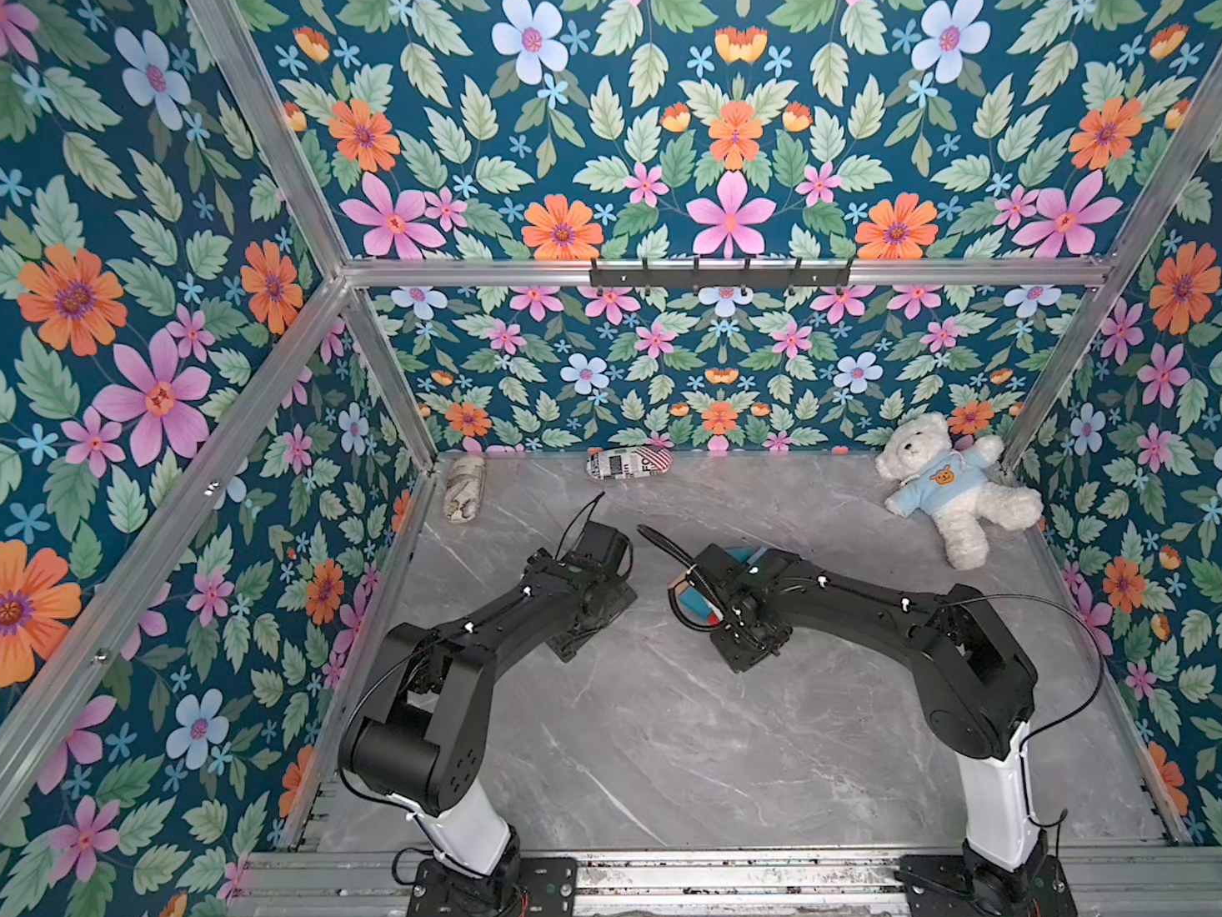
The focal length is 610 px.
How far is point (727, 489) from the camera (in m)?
1.174
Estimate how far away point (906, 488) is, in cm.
111.8
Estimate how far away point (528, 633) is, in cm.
58.5
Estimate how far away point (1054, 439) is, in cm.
113.1
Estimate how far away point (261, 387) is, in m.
0.767
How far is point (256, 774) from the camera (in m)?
0.792
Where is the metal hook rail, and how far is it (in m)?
(747, 277), 0.933 m
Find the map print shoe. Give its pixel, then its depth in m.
(467, 473), 1.153 m
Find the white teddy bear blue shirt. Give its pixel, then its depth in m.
(942, 477), 1.077 m
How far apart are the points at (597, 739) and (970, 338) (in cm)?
91.0
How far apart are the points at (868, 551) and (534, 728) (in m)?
0.632
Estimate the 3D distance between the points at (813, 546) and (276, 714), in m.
0.861
